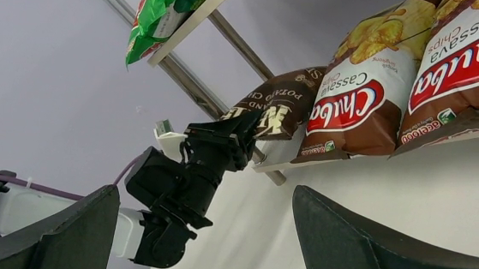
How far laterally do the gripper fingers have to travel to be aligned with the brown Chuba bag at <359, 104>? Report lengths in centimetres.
Right 19.1 cm.
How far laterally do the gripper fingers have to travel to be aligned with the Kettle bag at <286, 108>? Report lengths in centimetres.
Right 12.1 cm.
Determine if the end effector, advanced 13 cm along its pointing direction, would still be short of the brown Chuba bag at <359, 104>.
Yep.
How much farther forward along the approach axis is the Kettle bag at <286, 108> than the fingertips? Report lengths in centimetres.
About 29.4 cm.
